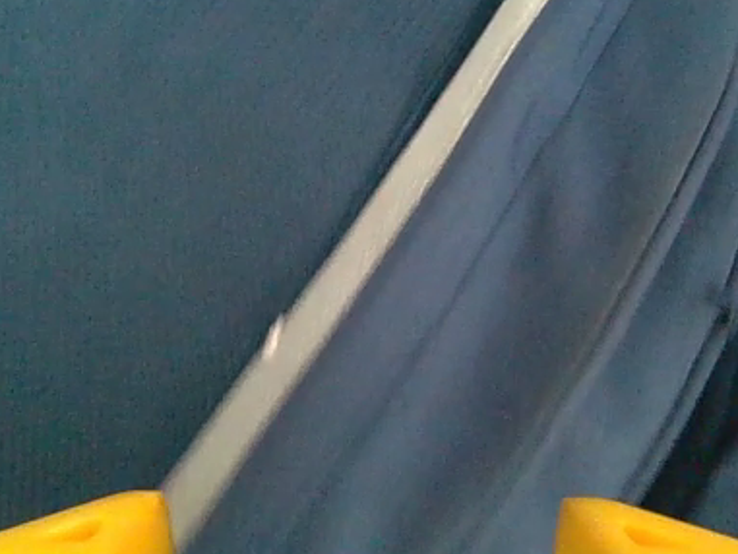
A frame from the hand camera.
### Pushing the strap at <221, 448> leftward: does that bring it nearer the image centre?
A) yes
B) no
B

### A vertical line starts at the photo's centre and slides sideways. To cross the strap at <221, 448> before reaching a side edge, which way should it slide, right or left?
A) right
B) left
B

